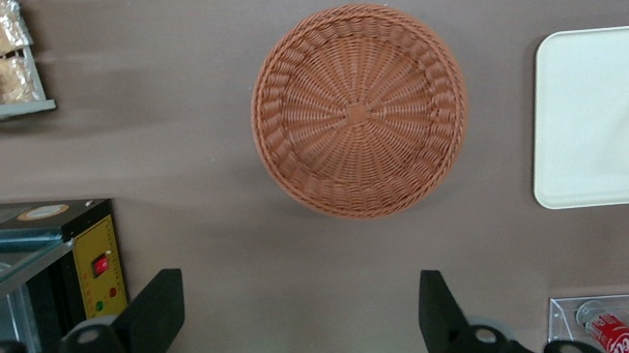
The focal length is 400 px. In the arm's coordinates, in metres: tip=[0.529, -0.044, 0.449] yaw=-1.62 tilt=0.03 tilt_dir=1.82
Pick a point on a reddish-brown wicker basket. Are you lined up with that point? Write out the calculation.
Reddish-brown wicker basket: at (360, 113)
Where the gripper would land: (331, 131)
Gap right in the image ≈ 0.042 m
Gap up in the image ≈ 0.027 m
Image right, in the arm's axes = (cos(yaw), sin(yaw)) = (cos(-1.62), sin(-1.62)) = (-0.049, -0.999)
Image up, in the arm's axes = (-sin(yaw), cos(yaw)) = (0.999, -0.049)
Move = gap right · image right + gap up · image up = 0.042 · (-0.049, -0.999) + 0.027 · (0.999, -0.049) = (0.025, -0.043) m
New position = tip + move = (0.529, -0.044) + (0.025, -0.043) = (0.554, -0.087) m
Length of the move = √(0.025² + (-0.043)²) = 0.050 m
Lined up (within 0.02 m)? 0.050 ≥ 0.02, so no
